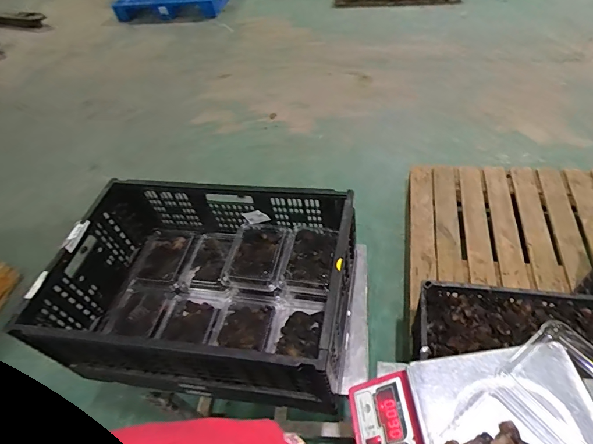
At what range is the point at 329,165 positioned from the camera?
2.24 m

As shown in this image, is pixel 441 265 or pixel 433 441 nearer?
pixel 433 441

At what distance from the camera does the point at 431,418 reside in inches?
18.82

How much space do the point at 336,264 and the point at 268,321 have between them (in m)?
0.24

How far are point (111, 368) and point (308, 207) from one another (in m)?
0.54

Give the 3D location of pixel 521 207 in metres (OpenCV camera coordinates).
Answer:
(0.934, -0.062, 1.532)

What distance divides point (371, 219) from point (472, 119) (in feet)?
2.76

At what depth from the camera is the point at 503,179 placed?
161.9 centimetres

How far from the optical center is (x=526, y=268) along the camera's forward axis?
1352mm

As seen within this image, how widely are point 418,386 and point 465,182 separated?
4.376 ft

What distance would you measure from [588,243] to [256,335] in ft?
4.32

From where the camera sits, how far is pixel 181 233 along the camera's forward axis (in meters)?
1.08

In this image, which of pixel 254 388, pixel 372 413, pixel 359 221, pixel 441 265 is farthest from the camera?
pixel 359 221

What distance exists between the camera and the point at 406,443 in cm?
49.2

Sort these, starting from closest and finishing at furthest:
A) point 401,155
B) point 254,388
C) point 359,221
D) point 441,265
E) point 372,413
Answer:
point 372,413, point 254,388, point 441,265, point 359,221, point 401,155

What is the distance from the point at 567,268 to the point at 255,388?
1.20 metres

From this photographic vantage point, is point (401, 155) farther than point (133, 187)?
Yes

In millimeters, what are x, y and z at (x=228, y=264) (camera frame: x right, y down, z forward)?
(-152, 98, 896)

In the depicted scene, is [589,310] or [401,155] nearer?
[589,310]

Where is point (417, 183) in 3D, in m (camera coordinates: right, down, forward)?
(0.548, -0.175, 1.702)

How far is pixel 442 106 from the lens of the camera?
207.2 centimetres

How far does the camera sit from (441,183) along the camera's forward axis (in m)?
1.67

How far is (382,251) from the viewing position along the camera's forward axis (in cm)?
170.2
